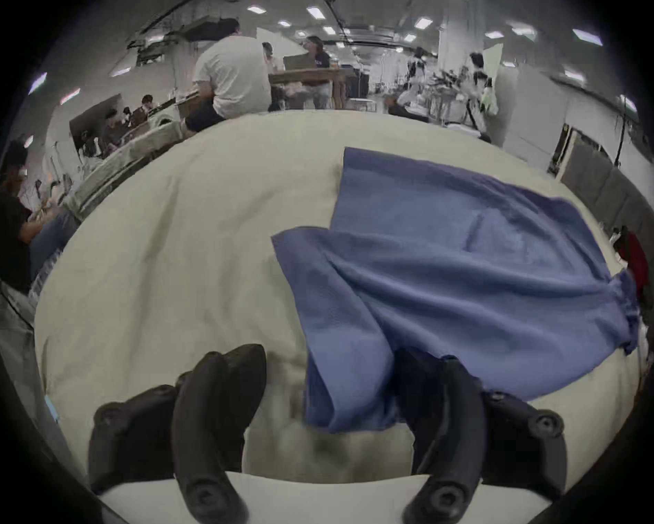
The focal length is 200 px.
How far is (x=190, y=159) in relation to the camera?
34.3cm

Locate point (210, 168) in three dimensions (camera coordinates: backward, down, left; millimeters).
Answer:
(-276, -160, 200)

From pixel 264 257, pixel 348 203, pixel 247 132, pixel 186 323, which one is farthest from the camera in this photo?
pixel 247 132

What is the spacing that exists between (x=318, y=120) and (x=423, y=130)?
1.119ft

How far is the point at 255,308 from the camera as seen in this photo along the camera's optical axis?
121 mm

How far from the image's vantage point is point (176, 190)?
0.237m

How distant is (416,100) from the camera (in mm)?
2426

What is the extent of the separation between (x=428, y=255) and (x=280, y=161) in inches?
9.59

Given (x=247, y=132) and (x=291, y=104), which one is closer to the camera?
(x=247, y=132)

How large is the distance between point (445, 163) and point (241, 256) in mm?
360

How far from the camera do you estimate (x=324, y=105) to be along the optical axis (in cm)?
182.8

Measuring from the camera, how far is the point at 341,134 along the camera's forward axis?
0.374m

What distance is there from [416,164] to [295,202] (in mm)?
164

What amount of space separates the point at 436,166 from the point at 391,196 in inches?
3.42

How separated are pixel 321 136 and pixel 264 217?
294 millimetres

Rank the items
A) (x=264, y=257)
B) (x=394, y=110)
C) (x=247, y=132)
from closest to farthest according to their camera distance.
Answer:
1. (x=264, y=257)
2. (x=247, y=132)
3. (x=394, y=110)

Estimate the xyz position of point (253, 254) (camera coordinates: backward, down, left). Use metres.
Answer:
(-0.147, -0.006, 0.057)

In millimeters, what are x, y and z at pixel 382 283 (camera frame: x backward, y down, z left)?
(-152, 17, -44)

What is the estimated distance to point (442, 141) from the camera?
1.375 ft

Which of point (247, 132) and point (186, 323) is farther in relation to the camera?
point (247, 132)

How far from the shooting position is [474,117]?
1.680 metres

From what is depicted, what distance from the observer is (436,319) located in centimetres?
14.1

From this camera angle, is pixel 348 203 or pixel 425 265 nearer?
pixel 425 265
